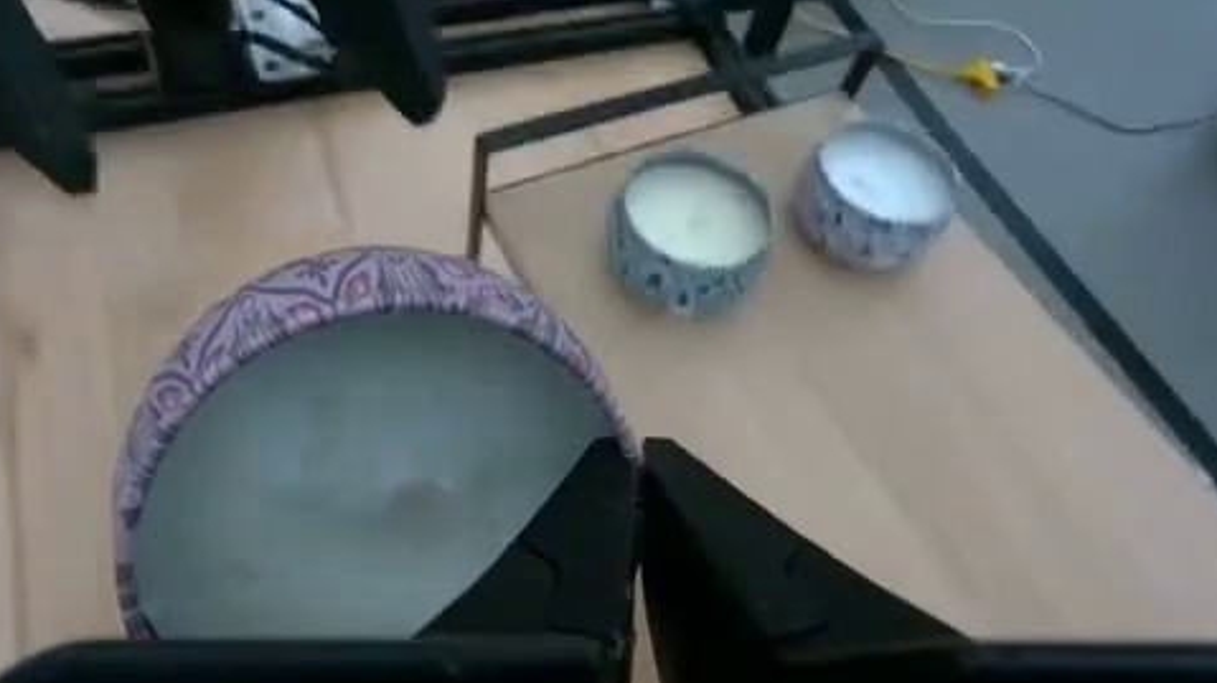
Question: To get to the candle stick holder located at (692, 222), what vertical direction in the photo does the purple-patterned round candle tin located at (377, 404) need to move in?
Answer: Up

Question: Which way must the purple-patterned round candle tin located at (377, 404) move to reach the patterned candle tin located at (692, 288), left or right?
Answer: Right

Question: in this photo, which way does the purple-patterned round candle tin located at (377, 404) have to slide to end up at the candle stick holder located at (692, 222): right or left?
Answer: Right

Question: Do you think the patterned candle tin located at (692, 288) is too wide for the gripper fingers if they open to 3.9 cm?
Answer: Yes

